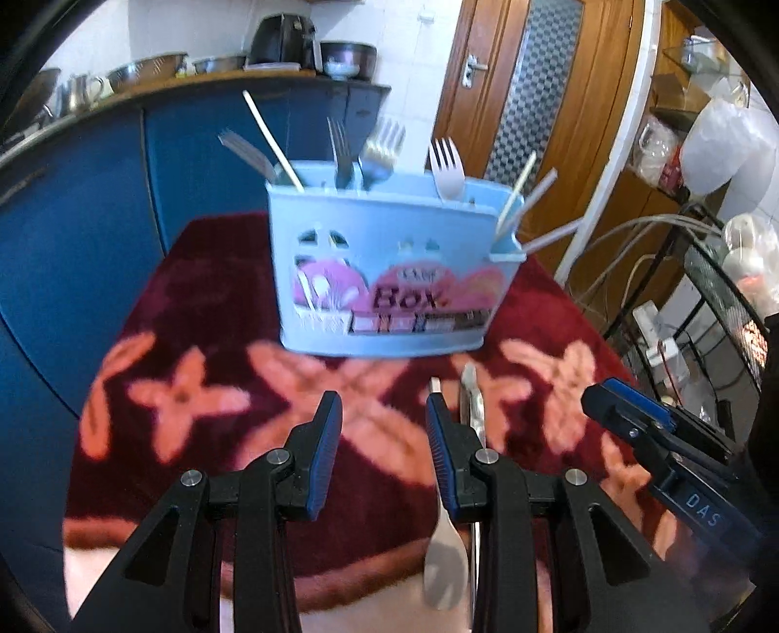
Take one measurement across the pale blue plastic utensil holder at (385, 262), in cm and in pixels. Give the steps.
Physical size ≈ 15.1 cm
Opposite edges: (391, 358), (398, 173)
Apparent size = sqrt((398 - 391)^2 + (358 - 173)^2) = 185 px
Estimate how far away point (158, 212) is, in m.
0.438
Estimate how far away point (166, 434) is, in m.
0.156
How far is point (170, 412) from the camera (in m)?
0.169
